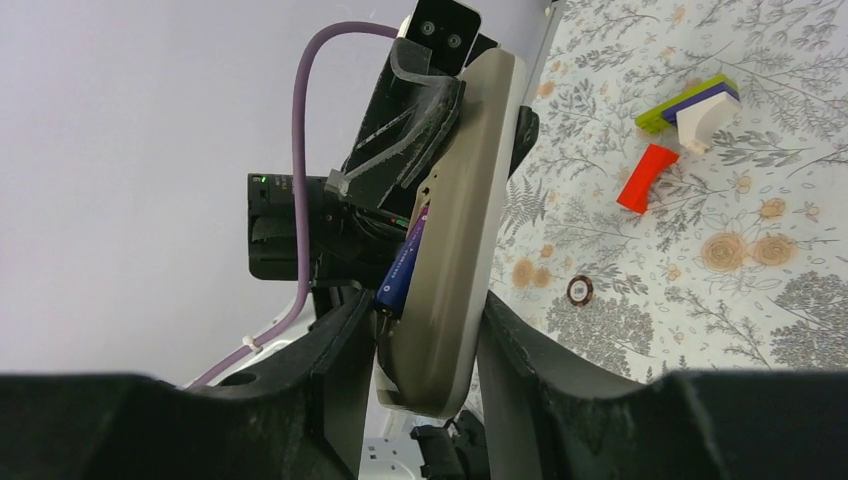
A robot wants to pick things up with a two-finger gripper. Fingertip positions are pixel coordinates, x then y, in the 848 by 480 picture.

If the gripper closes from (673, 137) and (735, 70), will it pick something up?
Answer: Yes

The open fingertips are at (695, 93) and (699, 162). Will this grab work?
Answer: Yes

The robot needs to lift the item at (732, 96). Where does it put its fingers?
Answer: [[673, 137], [740, 74]]

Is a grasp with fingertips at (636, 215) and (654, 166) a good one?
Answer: No

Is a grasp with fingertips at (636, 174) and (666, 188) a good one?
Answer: Yes

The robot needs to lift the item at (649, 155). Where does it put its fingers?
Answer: [[632, 215], [674, 146]]

